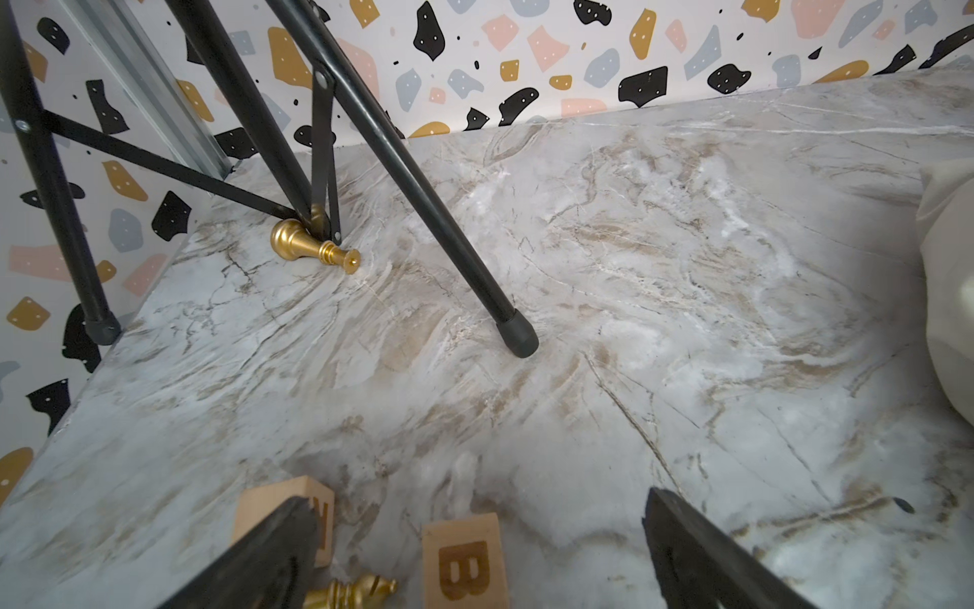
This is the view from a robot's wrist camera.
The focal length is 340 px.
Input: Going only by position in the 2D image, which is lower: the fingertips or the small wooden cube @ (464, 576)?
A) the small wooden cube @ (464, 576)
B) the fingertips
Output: A
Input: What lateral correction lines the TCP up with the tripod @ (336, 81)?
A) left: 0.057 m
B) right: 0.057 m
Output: A
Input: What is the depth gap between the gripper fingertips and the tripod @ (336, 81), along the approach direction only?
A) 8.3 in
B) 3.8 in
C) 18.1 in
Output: B
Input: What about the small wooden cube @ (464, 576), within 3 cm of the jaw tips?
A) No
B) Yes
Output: A
